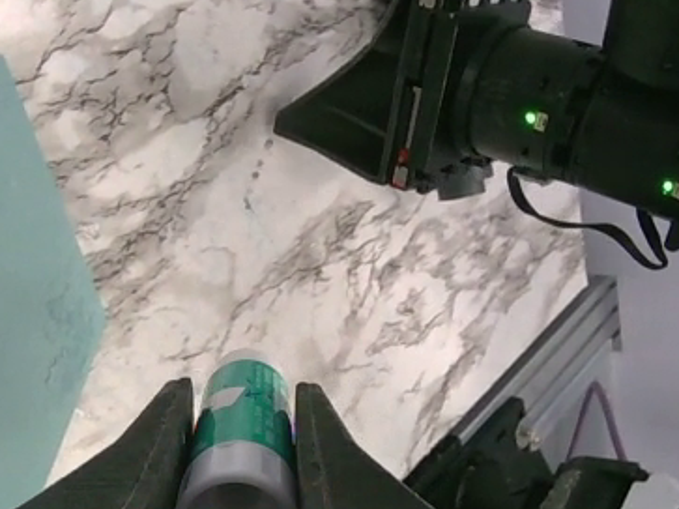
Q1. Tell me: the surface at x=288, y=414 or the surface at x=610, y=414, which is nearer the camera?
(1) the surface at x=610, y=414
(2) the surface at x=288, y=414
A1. 2

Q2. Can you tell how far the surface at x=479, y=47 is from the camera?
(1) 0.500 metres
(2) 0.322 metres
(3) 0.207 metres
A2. 2

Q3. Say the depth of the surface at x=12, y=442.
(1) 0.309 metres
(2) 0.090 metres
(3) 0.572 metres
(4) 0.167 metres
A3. 1

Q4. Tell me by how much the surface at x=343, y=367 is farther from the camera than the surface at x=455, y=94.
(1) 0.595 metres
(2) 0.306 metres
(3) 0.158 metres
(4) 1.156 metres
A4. 3

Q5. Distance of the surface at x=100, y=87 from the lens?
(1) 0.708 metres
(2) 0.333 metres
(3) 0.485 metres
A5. 2

